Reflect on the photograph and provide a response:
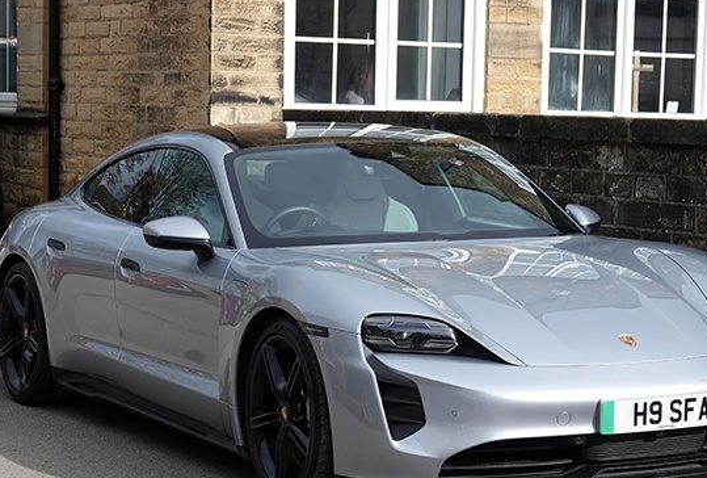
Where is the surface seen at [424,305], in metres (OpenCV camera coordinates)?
(0.24, 0.23, 5.80)

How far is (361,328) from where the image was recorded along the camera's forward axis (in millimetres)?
5734

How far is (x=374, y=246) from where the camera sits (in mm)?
6660

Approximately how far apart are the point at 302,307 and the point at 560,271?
41.5 inches

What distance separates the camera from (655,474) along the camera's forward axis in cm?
574

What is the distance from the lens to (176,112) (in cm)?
1315

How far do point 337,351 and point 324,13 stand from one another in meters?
7.82

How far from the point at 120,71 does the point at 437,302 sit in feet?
27.7

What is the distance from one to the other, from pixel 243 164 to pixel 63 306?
4.48ft

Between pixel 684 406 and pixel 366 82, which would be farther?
pixel 366 82

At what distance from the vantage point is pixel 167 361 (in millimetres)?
6966

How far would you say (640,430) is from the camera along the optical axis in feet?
18.5

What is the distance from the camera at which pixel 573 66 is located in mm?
14173

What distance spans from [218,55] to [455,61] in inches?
81.2

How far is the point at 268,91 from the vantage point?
42.5 feet

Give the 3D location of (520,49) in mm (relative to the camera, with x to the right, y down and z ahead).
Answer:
(1352, -1538, 13769)

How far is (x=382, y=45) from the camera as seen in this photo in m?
13.4

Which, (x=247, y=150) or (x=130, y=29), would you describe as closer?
(x=247, y=150)

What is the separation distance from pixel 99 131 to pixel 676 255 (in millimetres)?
8220

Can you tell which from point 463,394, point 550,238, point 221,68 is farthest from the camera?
point 221,68

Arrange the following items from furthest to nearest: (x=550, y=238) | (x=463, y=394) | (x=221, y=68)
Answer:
(x=221, y=68), (x=550, y=238), (x=463, y=394)

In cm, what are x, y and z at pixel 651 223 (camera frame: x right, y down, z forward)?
(150, -8, 852)

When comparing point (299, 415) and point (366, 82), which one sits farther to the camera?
point (366, 82)
